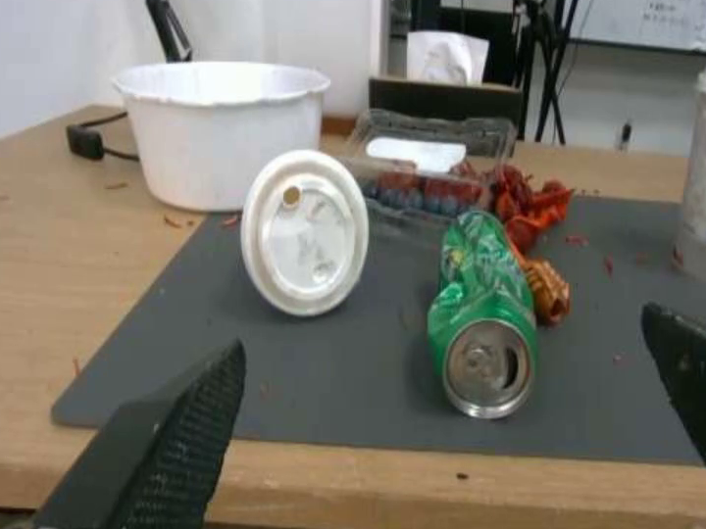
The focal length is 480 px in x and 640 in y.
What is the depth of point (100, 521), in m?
0.065
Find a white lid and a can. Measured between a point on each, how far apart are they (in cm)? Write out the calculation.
White lid: pixel (304, 216), depth: about 33.4 cm
Can: pixel (480, 316), depth: about 26.7 cm
Gap in the image plane: about 12.3 cm
Depth gap = 33.4 - 26.7 = 6.7 cm
Total distance = sqrt(gap in the image plane^2 + depth gap^2) = sqrt(12.3^2 + 6.7^2) = 14.0 cm
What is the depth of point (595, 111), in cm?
271.6
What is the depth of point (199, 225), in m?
0.481
